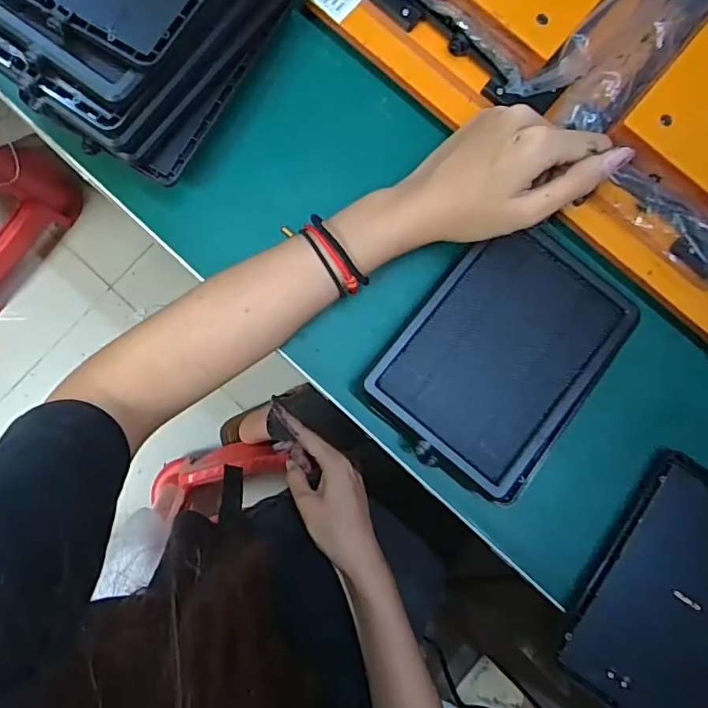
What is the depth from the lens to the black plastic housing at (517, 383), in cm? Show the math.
Opposite edges: (578, 263), (419, 461)
Real size across the line of sight ~ 16.9 cm
Size in the image = sqrt((578 - 419)**2 + (461 - 263)**2) = 254 px
Focal length ~ 540 px
Depth = focal length * real size / size in the image = 540 * 16.9 / 254 = 35.9 cm
